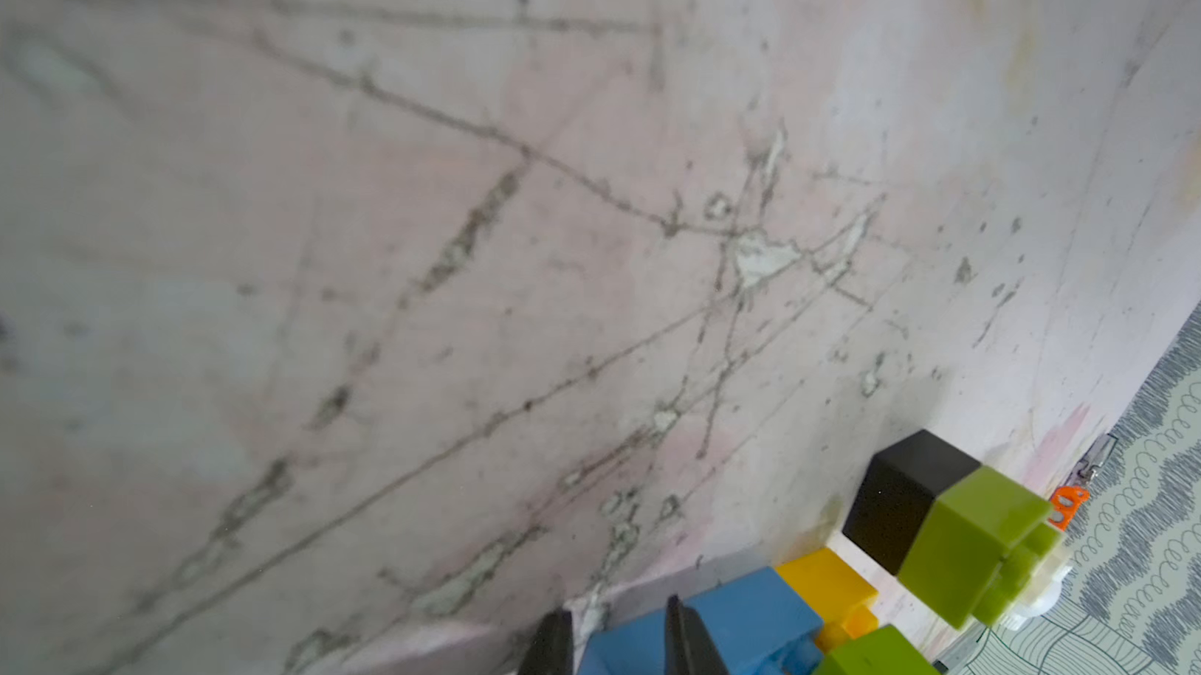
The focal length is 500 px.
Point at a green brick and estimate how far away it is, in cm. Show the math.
Position in the image: (987, 510)
Opposite edges: (940, 615), (1009, 478)
Span in pixels = sqrt((1009 - 940)^2 + (615 - 478)^2) = 153 px
Physical span ≈ 4.3 cm
Distance from the camera = focal length * physical span / span in pixels = 500 * 4.3 / 153 = 14.1 cm
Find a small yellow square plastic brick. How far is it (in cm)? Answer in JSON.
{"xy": [824, 581], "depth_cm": 14.6}
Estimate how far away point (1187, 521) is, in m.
0.511
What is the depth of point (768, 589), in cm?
13.0
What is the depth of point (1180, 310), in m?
0.400
